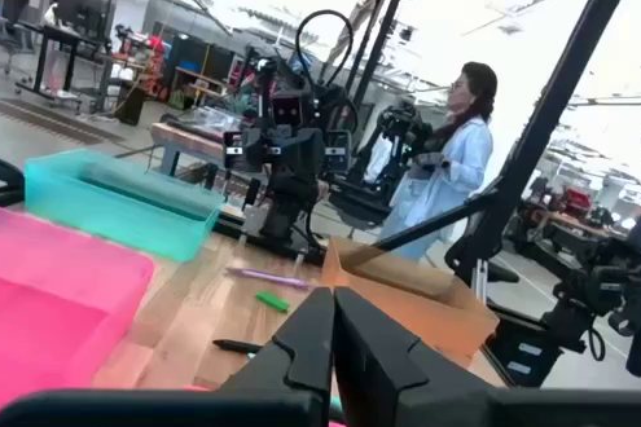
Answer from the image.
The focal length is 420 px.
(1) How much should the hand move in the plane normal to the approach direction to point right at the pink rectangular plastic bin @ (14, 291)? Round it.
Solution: 29 centimetres left and 13 centimetres down
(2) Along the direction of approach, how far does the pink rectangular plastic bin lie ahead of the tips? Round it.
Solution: 26 centimetres
